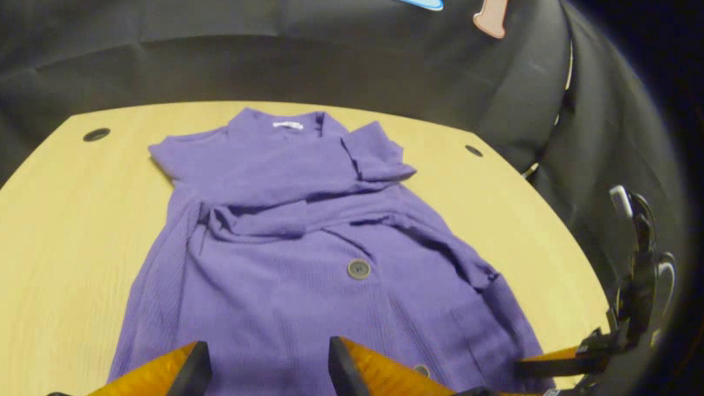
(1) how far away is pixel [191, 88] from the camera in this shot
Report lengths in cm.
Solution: 50.7 centimetres
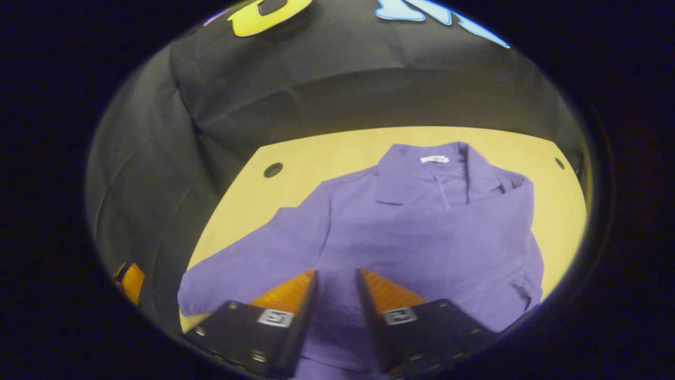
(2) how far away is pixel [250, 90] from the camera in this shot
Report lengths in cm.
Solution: 42.0 centimetres
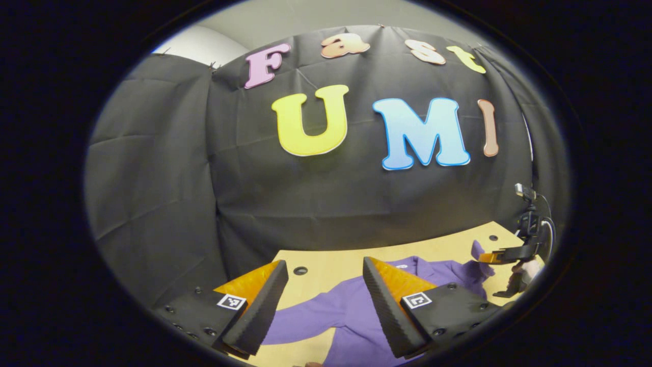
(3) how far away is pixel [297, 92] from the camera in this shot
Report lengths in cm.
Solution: 69.7 centimetres
